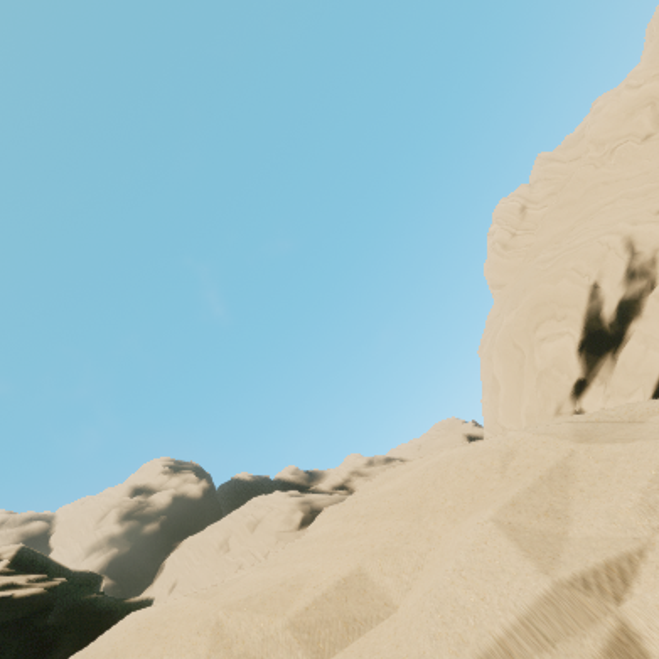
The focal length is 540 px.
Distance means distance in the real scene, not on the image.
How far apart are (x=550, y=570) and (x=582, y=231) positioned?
133 feet

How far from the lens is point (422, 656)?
149 centimetres

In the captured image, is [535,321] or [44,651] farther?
[535,321]

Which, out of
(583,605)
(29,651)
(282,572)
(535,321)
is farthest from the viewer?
(535,321)

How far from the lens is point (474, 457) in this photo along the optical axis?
95.2 inches

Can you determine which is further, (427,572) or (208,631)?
(208,631)

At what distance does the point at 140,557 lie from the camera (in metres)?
72.0

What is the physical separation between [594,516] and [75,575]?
67.0 ft

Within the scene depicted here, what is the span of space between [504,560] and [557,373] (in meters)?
34.1

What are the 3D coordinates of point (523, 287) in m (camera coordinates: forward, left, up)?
(37.80, -13.39, 2.62)

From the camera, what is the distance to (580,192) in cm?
4502

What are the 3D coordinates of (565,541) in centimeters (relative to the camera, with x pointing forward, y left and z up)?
(163, -75, -68)

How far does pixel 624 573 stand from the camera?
1.45 m

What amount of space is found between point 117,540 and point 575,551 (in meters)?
81.6

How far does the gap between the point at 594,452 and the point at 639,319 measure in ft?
115

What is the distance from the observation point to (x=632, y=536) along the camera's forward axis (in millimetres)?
1552

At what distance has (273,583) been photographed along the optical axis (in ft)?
7.34

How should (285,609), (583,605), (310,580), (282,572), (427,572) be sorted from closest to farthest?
(583,605), (427,572), (285,609), (310,580), (282,572)

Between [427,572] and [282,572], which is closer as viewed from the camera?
[427,572]

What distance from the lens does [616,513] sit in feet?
5.32

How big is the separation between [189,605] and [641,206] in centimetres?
4111

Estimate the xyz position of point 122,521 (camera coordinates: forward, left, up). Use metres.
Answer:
(75.96, 30.28, -28.39)

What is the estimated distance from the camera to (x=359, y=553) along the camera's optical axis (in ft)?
7.14
